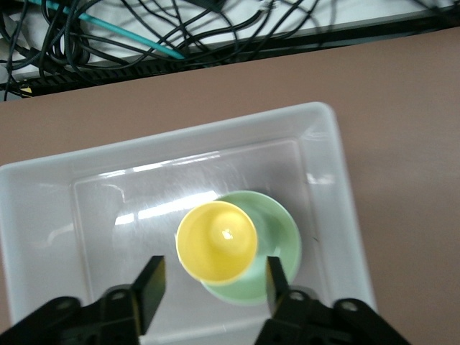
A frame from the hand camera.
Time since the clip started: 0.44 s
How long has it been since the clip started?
It has been 0.44 s since the clip started.
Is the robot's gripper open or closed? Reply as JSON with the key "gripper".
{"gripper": "open"}
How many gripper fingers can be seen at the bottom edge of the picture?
Two
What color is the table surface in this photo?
Brown or tan
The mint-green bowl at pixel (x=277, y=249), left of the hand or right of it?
Right.
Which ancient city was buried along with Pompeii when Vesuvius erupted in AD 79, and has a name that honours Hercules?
Herculaneum
